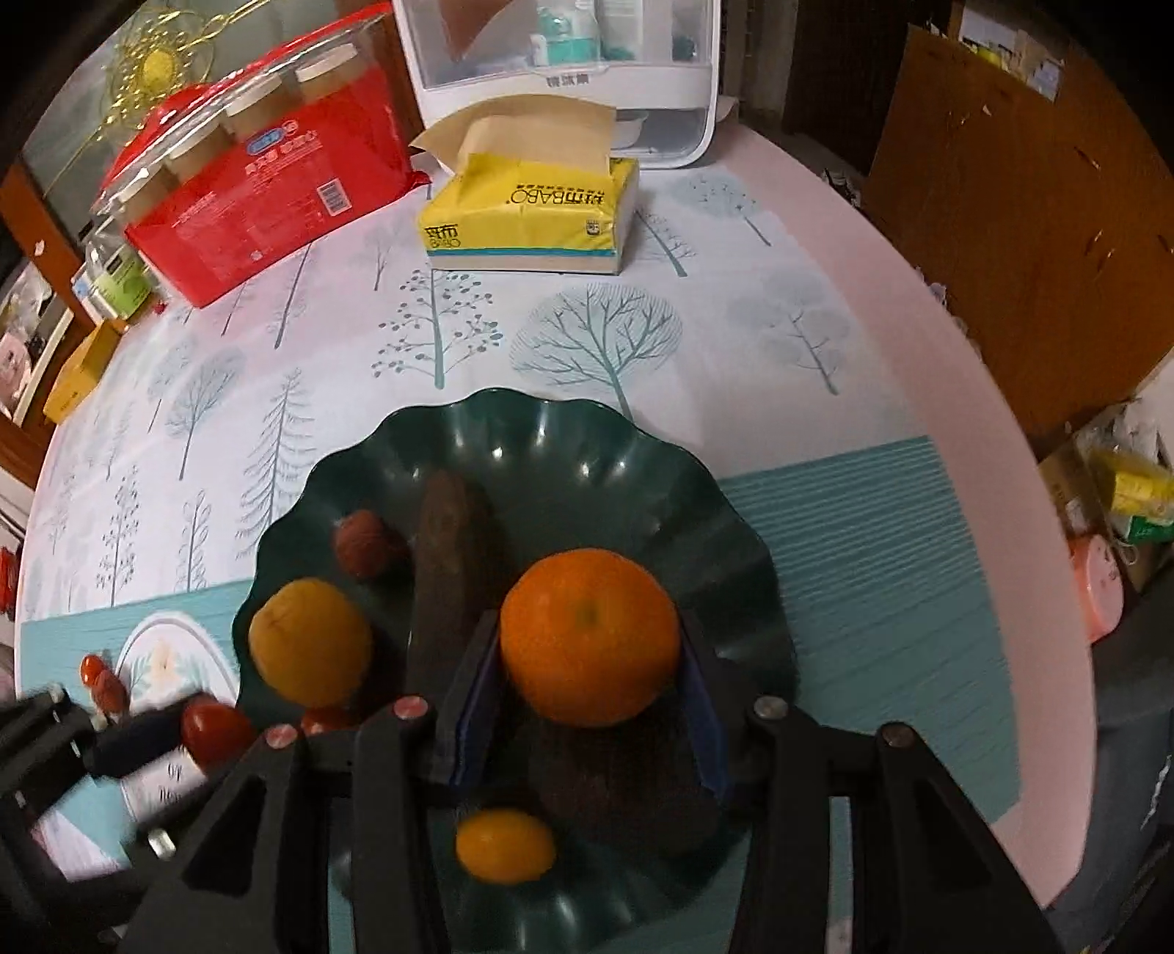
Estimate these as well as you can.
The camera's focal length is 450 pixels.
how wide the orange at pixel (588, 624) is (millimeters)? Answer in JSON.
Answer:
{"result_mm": 42}
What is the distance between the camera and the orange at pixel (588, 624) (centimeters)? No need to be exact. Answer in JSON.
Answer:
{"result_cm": 10}
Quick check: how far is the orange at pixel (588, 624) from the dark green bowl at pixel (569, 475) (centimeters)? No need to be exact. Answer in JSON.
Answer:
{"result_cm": 10}
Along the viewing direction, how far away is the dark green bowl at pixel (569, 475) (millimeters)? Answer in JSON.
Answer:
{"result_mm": 189}
